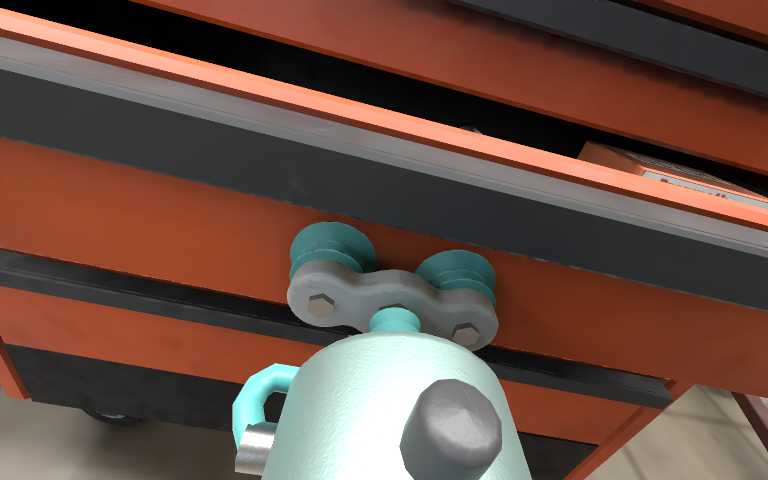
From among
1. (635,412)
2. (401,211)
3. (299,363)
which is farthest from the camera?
(635,412)

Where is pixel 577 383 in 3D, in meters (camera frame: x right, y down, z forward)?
(0.189, 0.140, 0.319)

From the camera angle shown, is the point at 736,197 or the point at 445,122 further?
the point at 445,122

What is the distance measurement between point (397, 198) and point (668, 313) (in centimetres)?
13.0

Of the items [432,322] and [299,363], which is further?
[299,363]

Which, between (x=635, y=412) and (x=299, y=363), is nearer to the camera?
(x=299, y=363)

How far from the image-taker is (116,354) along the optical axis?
352 millimetres

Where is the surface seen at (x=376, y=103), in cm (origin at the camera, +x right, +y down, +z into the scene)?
(-1.2, -21.1, 50.6)

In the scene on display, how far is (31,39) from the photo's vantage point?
0.296ft

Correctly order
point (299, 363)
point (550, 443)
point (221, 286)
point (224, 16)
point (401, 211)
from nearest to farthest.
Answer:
point (401, 211) → point (221, 286) → point (224, 16) → point (299, 363) → point (550, 443)

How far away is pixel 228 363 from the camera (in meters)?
0.355

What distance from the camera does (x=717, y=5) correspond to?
18.5 cm

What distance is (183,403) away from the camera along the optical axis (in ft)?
1.317

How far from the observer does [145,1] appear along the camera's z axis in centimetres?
19.2

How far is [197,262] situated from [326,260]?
0.059 meters

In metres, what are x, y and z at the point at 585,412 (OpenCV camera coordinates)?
(0.236, 0.202, 0.382)

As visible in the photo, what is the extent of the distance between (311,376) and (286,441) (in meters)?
0.012

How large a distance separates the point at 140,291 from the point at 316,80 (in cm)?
36.9

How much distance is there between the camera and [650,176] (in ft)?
0.655

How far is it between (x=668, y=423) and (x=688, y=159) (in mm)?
788

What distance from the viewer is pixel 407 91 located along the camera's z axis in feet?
1.627

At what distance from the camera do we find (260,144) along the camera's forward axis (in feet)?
0.260

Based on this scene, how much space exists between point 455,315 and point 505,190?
4.3cm
